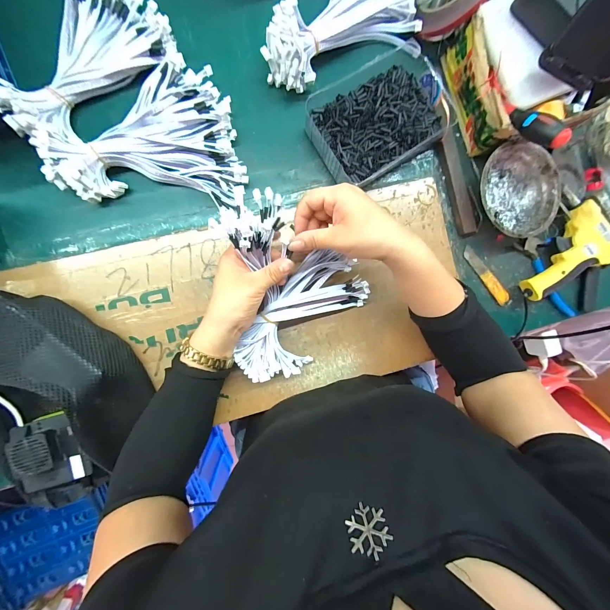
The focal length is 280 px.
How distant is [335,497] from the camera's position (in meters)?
0.188

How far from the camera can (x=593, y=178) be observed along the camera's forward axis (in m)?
0.440

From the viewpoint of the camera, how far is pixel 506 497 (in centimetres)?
17.6

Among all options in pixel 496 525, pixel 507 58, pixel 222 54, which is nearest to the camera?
pixel 496 525

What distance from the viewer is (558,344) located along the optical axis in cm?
48.9

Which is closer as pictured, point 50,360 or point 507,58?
point 50,360

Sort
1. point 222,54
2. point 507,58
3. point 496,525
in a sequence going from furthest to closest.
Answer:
point 222,54, point 507,58, point 496,525

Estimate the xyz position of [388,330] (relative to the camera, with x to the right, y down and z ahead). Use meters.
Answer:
(0.120, 0.037, 0.398)

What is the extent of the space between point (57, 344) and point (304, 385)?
0.289m

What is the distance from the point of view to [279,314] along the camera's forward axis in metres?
0.355

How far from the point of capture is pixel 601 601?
14.1 cm

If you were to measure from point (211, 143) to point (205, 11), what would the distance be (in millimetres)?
198

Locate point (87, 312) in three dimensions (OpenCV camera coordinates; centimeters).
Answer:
(-27.3, 1.0, 34.9)

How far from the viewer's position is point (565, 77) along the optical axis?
31.7 cm

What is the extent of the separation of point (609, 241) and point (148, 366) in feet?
2.179

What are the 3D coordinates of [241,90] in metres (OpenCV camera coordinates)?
(-0.089, -0.298, 0.388)

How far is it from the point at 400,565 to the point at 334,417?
96mm

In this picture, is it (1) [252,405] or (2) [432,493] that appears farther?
(1) [252,405]

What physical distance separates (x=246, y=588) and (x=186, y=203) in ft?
1.283

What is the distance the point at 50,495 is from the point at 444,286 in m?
0.519

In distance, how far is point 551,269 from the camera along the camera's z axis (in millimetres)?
411

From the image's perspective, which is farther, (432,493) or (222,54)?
(222,54)

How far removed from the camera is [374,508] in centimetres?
18.0
